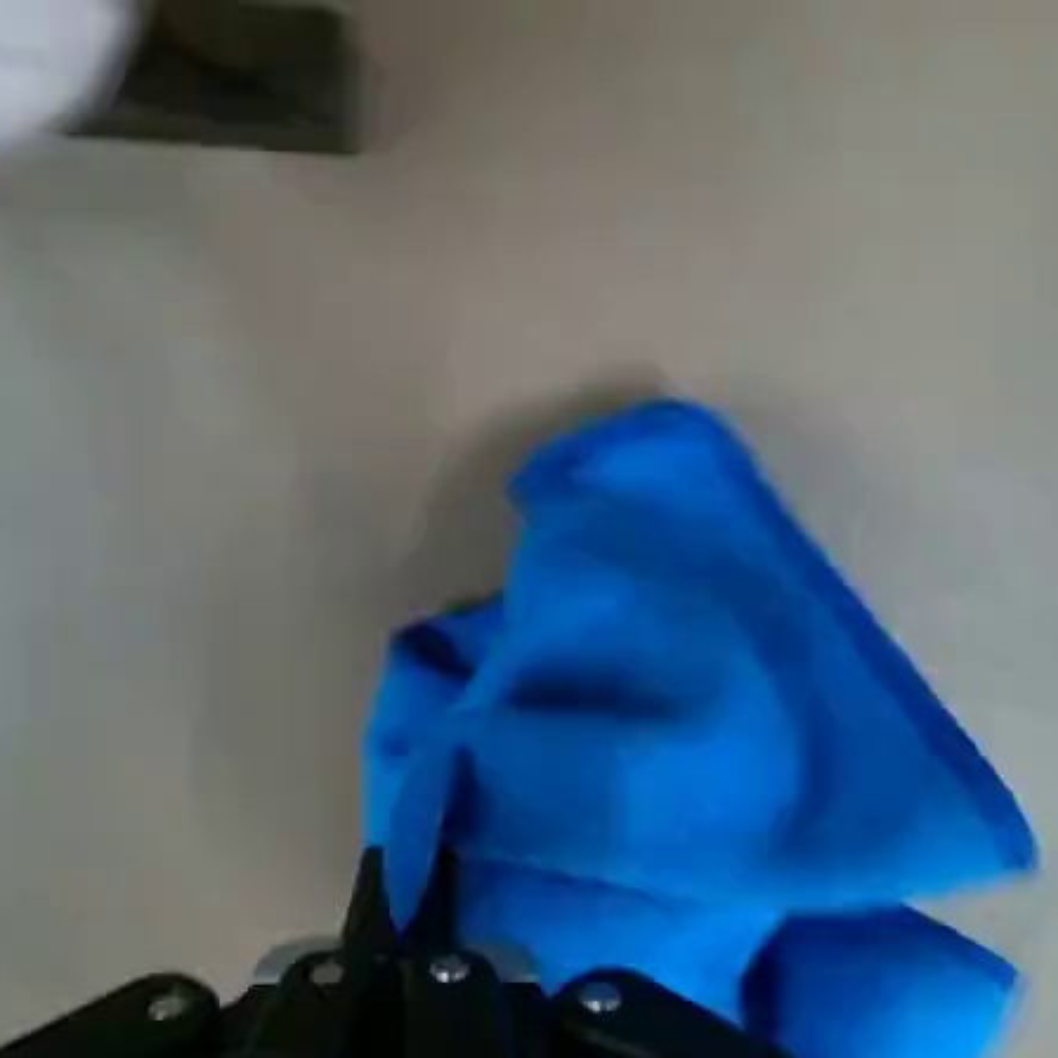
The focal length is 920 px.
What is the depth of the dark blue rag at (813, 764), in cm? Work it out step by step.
True size ≈ 11.9 cm
Edges: (423, 622), (1033, 845)
Size in pixels = √((1033 − 423)² + (845 − 622)²) = 649 px
Distance from the camera = focal length × true size / size in pixels = 920 × 11.9 / 649 = 16.9 cm
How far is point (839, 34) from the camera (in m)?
0.172
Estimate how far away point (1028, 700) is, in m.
0.193
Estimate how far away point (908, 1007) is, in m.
0.178
